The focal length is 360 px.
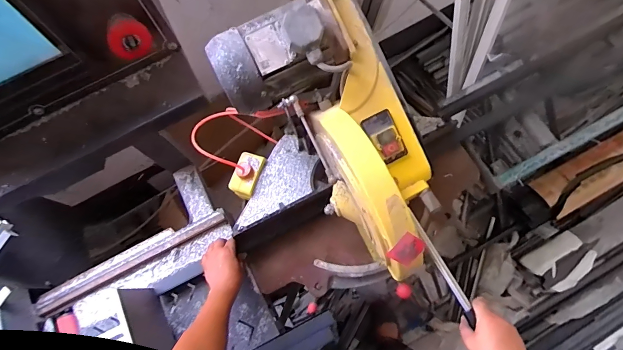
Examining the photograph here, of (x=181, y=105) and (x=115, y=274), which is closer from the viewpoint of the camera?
(x=181, y=105)

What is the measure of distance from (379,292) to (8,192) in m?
1.256

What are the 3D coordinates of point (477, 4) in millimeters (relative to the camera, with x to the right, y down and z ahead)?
(379, -390, 818)

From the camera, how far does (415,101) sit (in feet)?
5.499

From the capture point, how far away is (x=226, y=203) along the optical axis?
1409 mm

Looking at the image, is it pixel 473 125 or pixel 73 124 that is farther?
pixel 473 125

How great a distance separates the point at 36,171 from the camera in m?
0.392

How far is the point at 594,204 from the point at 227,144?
1418mm

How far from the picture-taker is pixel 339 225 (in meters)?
0.847

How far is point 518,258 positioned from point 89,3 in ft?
5.101

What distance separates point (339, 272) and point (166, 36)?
1.906 ft

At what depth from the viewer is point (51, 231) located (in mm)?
1225

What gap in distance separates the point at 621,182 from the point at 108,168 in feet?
6.280

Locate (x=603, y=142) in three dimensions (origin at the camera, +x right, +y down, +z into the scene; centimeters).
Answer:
(119.1, -13.3, 146.3)

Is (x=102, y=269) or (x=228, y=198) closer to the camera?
(x=102, y=269)

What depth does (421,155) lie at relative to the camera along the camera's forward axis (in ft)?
2.117

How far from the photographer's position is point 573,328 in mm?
1333

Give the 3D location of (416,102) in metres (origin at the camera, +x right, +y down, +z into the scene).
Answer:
(0.492, -0.341, 1.675)

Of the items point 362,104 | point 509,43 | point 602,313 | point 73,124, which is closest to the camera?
point 73,124

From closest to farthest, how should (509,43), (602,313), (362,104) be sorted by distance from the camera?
1. (362,104)
2. (602,313)
3. (509,43)

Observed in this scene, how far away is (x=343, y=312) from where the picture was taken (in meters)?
1.374

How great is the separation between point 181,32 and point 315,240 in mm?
648

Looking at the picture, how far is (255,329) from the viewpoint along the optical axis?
0.776m
